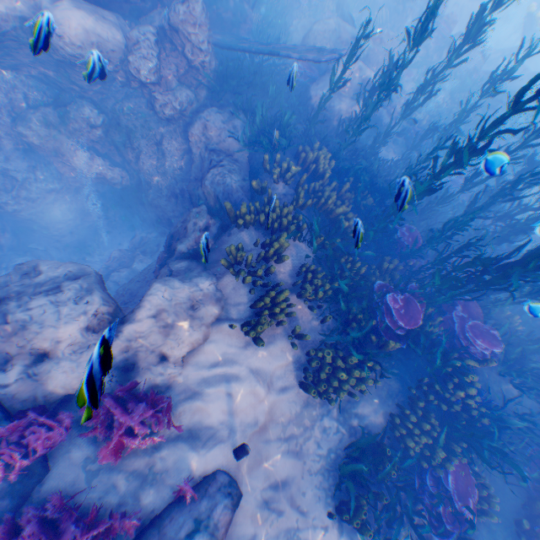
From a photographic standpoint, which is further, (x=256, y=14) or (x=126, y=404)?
(x=256, y=14)

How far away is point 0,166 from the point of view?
33.2 feet

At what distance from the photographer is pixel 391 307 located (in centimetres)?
688

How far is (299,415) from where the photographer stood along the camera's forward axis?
6.37m

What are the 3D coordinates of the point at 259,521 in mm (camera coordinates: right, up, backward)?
(-204, -4872, -5223)

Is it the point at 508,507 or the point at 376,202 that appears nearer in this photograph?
the point at 508,507

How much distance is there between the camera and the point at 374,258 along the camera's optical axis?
9.10m

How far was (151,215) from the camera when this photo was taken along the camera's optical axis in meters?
12.9

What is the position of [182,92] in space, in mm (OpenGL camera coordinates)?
(-3027, 6157, -9359)

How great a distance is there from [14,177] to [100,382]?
1282 cm

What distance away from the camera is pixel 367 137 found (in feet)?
41.8

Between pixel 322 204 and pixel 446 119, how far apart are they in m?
13.2

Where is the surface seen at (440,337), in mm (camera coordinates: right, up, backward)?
(4679, -1837, -7395)

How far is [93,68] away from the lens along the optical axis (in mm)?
5625

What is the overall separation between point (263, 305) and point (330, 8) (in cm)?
2071

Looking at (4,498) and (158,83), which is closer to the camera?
(4,498)

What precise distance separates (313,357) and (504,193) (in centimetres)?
697

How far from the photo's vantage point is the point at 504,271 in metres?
6.35

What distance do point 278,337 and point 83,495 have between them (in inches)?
176

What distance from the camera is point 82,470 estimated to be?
4.67m

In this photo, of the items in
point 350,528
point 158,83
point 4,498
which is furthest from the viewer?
point 158,83

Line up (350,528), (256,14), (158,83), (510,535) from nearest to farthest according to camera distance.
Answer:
(350,528), (510,535), (158,83), (256,14)

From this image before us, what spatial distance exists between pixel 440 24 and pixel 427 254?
15987 millimetres
